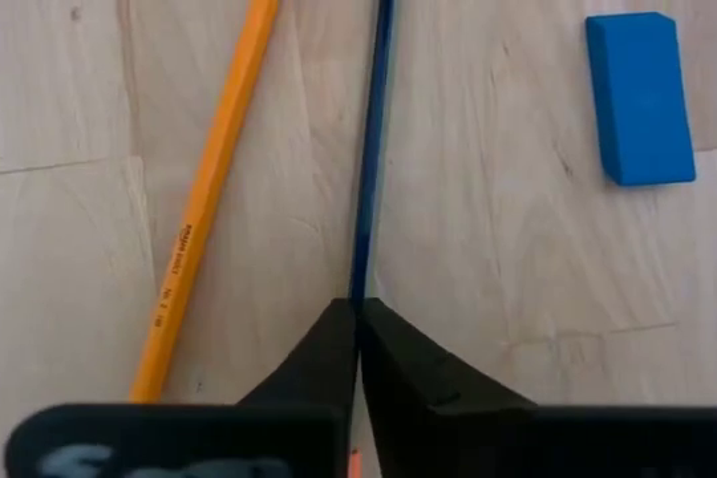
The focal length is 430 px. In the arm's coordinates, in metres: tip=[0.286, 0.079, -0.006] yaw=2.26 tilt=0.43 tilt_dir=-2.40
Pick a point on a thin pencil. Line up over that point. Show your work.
Thin pencil: at (372, 141)
Spot straight below the gripper: (350, 312)
Gap right in the picture: about 0.006 m
Gap up in the picture: about 0.046 m
Picture right, in the arm's axes = (cos(yaw), sin(yaw)) = (cos(2.26), sin(2.26)) = (-0.636, 0.772)
Picture up, in the arm's axes = (-sin(yaw), cos(yaw)) = (-0.772, -0.636)
Move = gap right * picture right + gap up * picture up = 0.006 * (-0.636, 0.772) + 0.046 * (-0.772, -0.636) = (-0.039, -0.025) m
Goal = tip + move = (0.286, 0.079) + (-0.039, -0.025) = (0.247, 0.054) m
Length of the move = sqrt((-0.039)^2 + (-0.025)^2) = 0.046 m
Already lined up (within 0.02 m)? 0.046 >= 0.02, so no
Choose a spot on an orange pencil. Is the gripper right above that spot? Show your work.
Orange pencil: at (213, 167)
Spot straight below the gripper: (350, 312)
Gap right in the picture: about -0.036 m
Gap up in the picture: about 0.038 m
Picture right, in the arm's axes = (cos(yaw), sin(yaw)) = (cos(2.26), sin(2.26)) = (-0.636, 0.772)
Picture up, in the arm's axes = (-sin(yaw), cos(yaw)) = (-0.772, -0.636)
Move = gap right * picture right + gap up * picture up = -0.036 * (-0.636, 0.772) + 0.038 * (-0.772, -0.636) = (-0.006, -0.052) m
Goal = tip + move = (0.286, 0.079) + (-0.006, -0.052) = (0.280, 0.027) m
Length of the move = sqrt((-0.006)^2 + (-0.052)^2) = 0.052 m
Lined up (within 0.02 m)? 0.052 >= 0.02, so no
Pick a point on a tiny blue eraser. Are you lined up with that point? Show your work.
Tiny blue eraser: at (632, 39)
Spot straight below the gripper: (350, 312)
Gap right in the picture: about 0.077 m
Gap up in the picture: about 0.074 m
Picture right, in the arm's axes = (cos(yaw), sin(yaw)) = (cos(2.26), sin(2.26)) = (-0.636, 0.772)
Picture up, in the arm's axes = (-sin(yaw), cos(yaw)) = (-0.772, -0.636)
Move = gap right * picture right + gap up * picture up = 0.077 * (-0.636, 0.772) + 0.074 * (-0.772, -0.636) = (-0.106, 0.012) m
Goal = tip + move = (0.286, 0.079) + (-0.106, 0.012) = (0.180, 0.091) m
Length of the move = sqrt((-0.106)^2 + 0.012^2) = 0.107 m
Lined up (within 0.02 m)? 0.107 >= 0.02, so no
